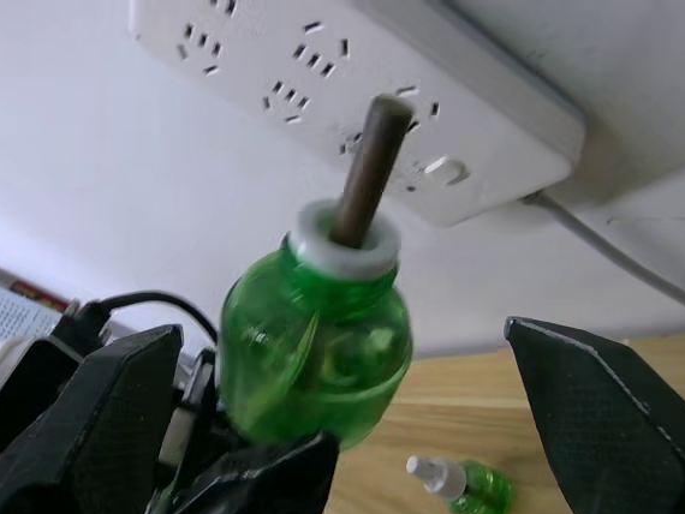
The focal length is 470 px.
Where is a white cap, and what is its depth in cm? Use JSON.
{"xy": [442, 474], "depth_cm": 35.0}
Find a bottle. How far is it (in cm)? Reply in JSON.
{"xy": [477, 491], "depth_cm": 35.3}
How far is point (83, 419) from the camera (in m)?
0.064
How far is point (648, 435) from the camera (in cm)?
6.3
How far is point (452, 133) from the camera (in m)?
0.181
